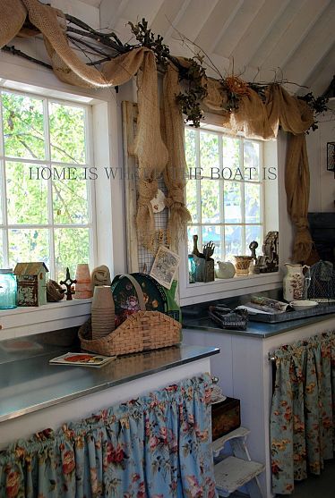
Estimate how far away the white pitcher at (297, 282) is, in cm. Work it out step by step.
Endpoints: (296, 263), (294, 300)
True span ≈ 25.7 cm
Apparent span = √((296 - 294)² + (300 - 263)²) = 37 px
Focal length ≈ 530 px
Depth = focal length × true span / apparent span = 530 × 25.7 / 37 = 368.1 cm
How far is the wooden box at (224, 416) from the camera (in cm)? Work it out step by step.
Endpoints: (226, 396), (226, 434)
True span ≈ 19.4 cm
Apparent span = 434 - 396 = 38 px
Depth = focal length × true span / apparent span = 530 × 19.4 / 38 = 270.6 cm
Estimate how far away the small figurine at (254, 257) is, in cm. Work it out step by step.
Endpoints: (253, 240), (254, 273)
True span ≈ 23.9 cm
Apparent span = √((254 - 253)² + (273 - 240)²) = 33 px
Depth = focal length × true span / apparent span = 530 × 23.9 / 33 = 383.8 cm
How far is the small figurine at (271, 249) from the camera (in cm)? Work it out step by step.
Endpoints: (270, 231), (270, 272)
True span ≈ 30.6 cm
Apparent span = 272 - 231 = 41 px
Depth = focal length × true span / apparent span = 530 × 30.6 / 41 = 395.6 cm
